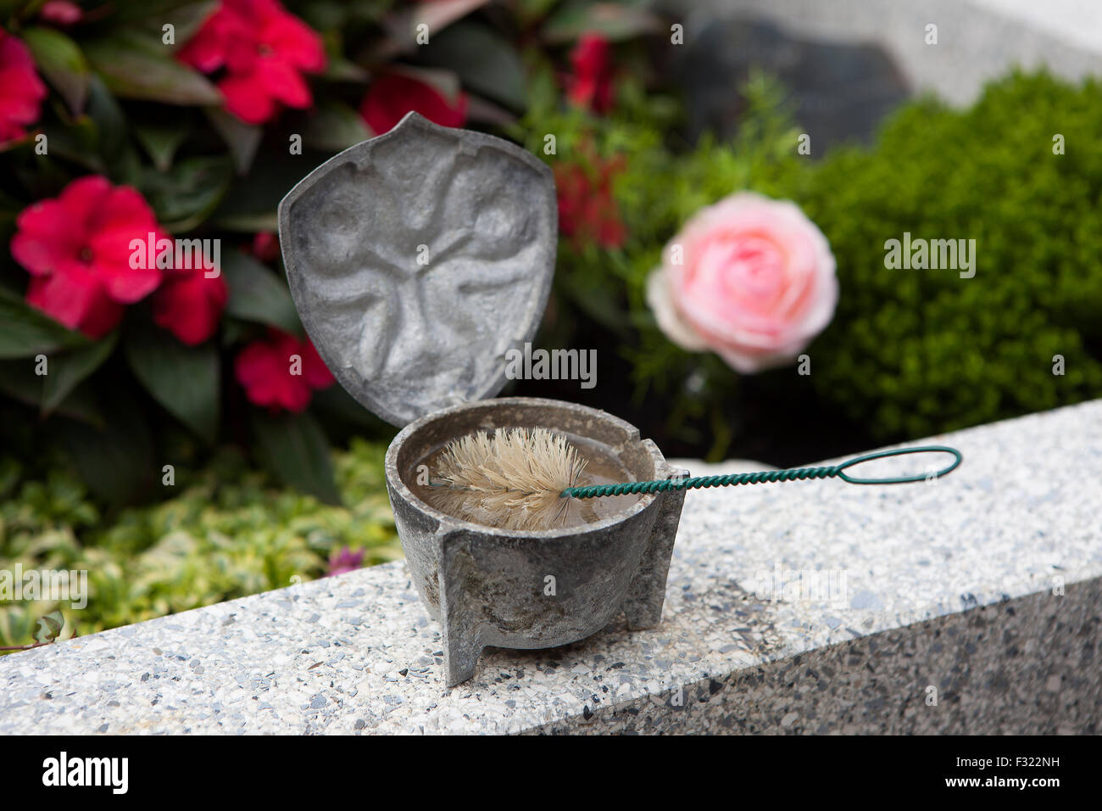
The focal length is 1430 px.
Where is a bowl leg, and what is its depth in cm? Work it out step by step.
Location: (654, 562)
Opposite edges: (636, 630), (680, 470)
Apparent size = sqrt((680 - 636)^2 + (630 - 470)^2) = 166 px
Real size ≈ 5.5 cm
Depth = focal length * real size / apparent size = 1430 * 5.5 / 166 = 47.4 cm
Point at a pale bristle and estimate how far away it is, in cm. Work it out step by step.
Location: (507, 478)
Opposite edges: (428, 488), (581, 472)
Apparent size = sqrt((581 - 428)^2 + (488 - 472)^2) = 154 px
Real size ≈ 4.9 cm
Depth = focal length * real size / apparent size = 1430 * 4.9 / 154 = 45.5 cm
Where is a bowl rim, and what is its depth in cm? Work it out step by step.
Location: (519, 534)
Opposite edges: (385, 468), (671, 472)
Apparent size = sqrt((671 - 385)^2 + (472 - 468)^2) = 286 px
Real size ≈ 8.9 cm
Depth = focal length * real size / apparent size = 1430 * 8.9 / 286 = 44.5 cm
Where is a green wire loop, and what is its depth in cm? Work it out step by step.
Location: (764, 474)
Opposite edges: (559, 494), (962, 458)
Apparent size = sqrt((962 - 559)^2 + (494 - 458)^2) = 405 px
Real size ≈ 12.5 cm
Depth = focal length * real size / apparent size = 1430 * 12.5 / 405 = 44.1 cm
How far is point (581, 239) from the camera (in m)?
0.758
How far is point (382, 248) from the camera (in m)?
0.489
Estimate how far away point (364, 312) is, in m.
0.490
